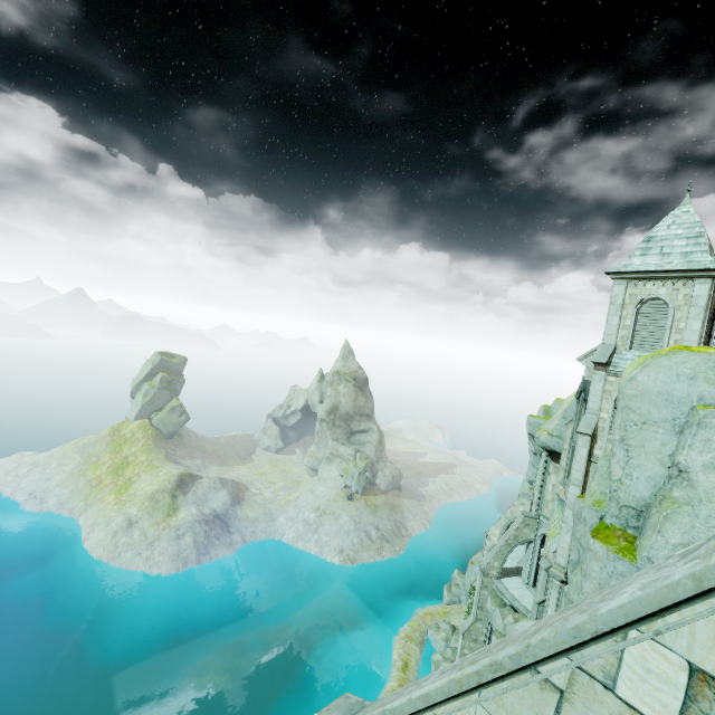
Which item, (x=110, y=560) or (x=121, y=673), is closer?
(x=121, y=673)

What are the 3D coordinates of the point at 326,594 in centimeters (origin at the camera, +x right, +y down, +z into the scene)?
(-448, 3464, 5216)

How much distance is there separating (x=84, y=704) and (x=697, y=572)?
5814 cm

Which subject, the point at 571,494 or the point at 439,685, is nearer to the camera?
the point at 439,685

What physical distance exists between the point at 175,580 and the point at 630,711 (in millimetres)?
59255

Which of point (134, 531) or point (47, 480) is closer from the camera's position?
point (134, 531)

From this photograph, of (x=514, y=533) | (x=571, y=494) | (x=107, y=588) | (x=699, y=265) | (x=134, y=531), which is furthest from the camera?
(x=134, y=531)

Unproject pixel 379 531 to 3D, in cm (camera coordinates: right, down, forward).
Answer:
(378, 3016, 6206)

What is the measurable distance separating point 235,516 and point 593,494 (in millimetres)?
62833

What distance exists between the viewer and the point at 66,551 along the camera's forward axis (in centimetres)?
5309

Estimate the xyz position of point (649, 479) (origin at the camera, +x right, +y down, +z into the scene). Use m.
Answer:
(5.98, 2.50, 7.31)

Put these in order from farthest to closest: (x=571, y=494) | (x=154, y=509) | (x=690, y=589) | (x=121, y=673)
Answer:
(x=154, y=509)
(x=121, y=673)
(x=571, y=494)
(x=690, y=589)

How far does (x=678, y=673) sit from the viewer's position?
308 cm

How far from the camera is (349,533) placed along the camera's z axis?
59469 millimetres

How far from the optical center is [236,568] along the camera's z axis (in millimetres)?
52750

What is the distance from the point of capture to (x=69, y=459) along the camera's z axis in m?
66.2

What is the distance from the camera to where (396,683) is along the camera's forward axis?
37.4 metres

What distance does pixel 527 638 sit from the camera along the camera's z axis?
4070 millimetres

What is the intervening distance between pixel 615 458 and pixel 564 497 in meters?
21.1

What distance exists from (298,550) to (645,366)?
6141 cm

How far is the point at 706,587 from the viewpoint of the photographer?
2934 millimetres

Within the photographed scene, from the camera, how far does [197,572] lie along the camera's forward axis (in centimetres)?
5047

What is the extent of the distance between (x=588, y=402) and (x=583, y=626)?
81.8 ft
